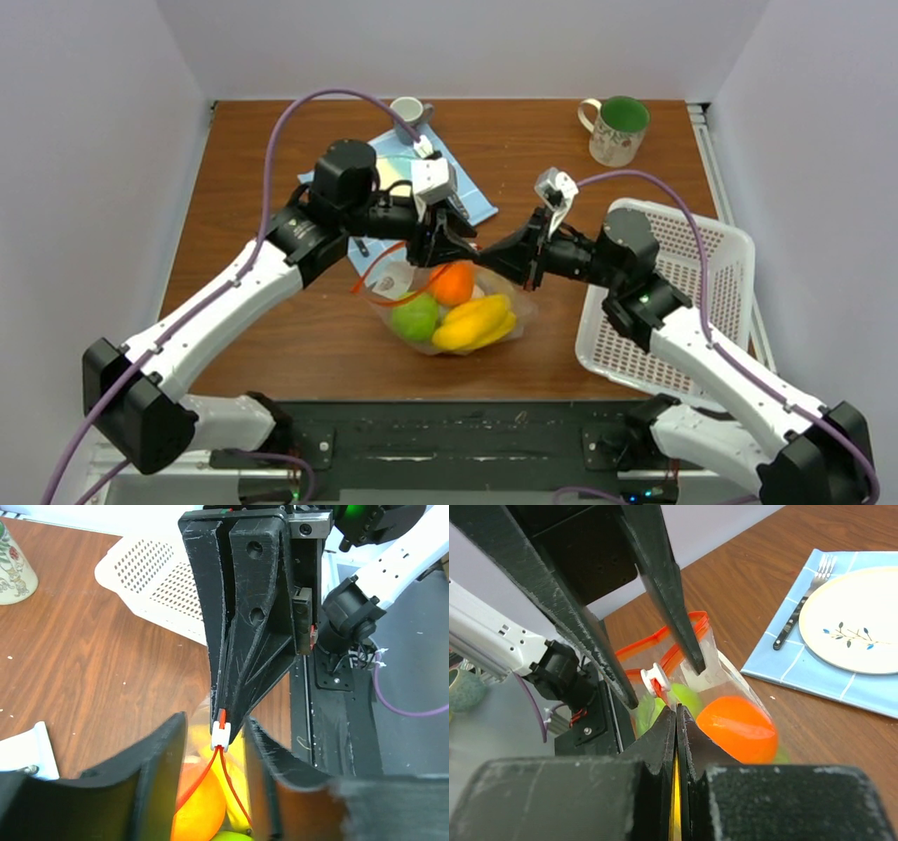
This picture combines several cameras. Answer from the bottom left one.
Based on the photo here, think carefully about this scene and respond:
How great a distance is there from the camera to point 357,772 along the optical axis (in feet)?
1.40

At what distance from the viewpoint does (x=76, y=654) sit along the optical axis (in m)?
0.47

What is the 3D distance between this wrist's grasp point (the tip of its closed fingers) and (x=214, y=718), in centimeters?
1.6

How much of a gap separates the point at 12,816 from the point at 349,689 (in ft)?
1.72

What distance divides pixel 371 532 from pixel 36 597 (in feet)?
1.86

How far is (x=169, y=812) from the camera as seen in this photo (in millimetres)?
107

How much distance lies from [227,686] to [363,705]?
1.348 feet

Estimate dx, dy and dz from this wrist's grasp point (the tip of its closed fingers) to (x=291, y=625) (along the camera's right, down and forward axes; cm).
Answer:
(4.7, -5.5, 2.0)

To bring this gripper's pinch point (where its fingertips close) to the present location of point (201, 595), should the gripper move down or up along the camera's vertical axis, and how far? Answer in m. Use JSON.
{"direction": "up", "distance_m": 0.070}

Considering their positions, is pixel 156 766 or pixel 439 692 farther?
pixel 439 692

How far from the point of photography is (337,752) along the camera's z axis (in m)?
0.44

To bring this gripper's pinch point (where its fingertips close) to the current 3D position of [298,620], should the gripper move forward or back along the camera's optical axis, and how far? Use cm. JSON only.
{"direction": "forward", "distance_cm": 2.1}

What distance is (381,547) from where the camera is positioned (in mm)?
641

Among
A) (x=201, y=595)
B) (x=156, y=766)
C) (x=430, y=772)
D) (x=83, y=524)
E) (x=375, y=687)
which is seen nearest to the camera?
(x=156, y=766)

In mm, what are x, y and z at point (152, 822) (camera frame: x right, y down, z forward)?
(-23, 44, 81)

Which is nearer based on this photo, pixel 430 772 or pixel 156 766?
pixel 156 766

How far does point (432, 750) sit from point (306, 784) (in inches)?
20.72

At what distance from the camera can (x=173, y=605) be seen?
1.767ft

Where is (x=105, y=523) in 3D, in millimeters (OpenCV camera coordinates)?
(-298, -367, 652)

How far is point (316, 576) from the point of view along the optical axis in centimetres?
15.5

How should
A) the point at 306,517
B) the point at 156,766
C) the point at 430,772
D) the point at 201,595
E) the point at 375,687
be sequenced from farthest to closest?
the point at 375,687, the point at 430,772, the point at 201,595, the point at 306,517, the point at 156,766

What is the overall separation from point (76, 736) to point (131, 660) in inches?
5.90

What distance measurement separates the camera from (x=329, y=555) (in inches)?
26.64

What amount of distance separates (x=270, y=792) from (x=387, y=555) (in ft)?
1.42

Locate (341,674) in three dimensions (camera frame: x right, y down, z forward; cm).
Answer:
(20.9, -0.1, 50.7)

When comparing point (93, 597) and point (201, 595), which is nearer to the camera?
point (201, 595)

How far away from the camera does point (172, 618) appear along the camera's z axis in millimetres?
411
